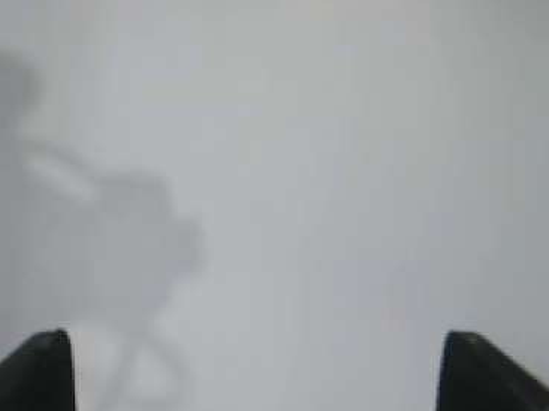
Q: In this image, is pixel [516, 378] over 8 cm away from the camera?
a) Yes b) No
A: a
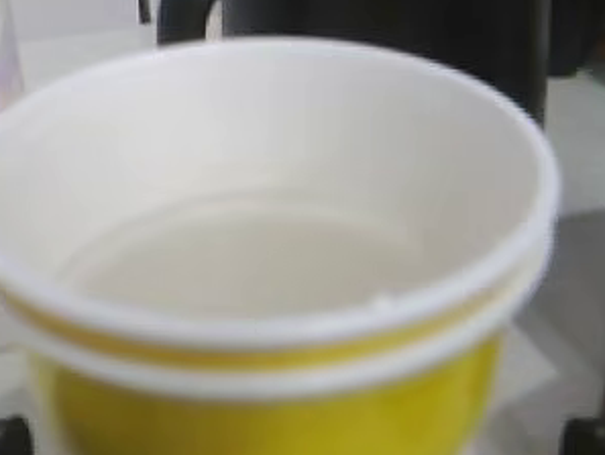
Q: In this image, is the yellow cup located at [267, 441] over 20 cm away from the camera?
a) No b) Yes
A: a
